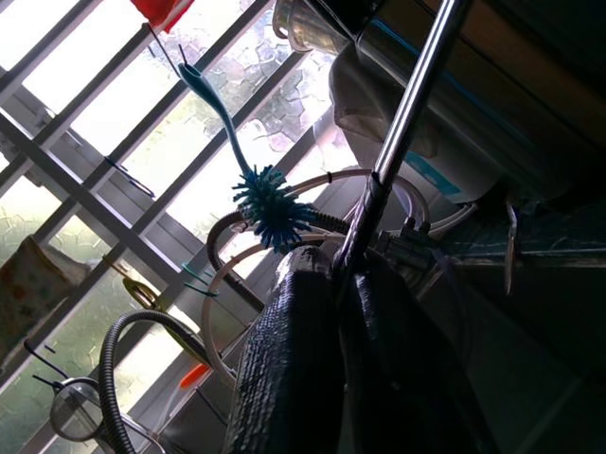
**Question:** Is the long metal rod at (412, 95) nearer than 36 millimetres to the camera or not?
**Answer:** no

**Question:** Is the surface at (230, 22) nearer than 500 millimetres to the camera or not?
**Answer:** no

**Question:** Is the surface at (76, 92) nearer than 810 millimetres to the camera or not?
**Answer:** yes

**Question:** Is the surface at (34, 249) nearer than 300 millimetres to the camera or not?
**Answer:** no

**Question:** Is the surface at (378, 308) nearer than 50 millimetres to the camera or not?
**Answer:** no

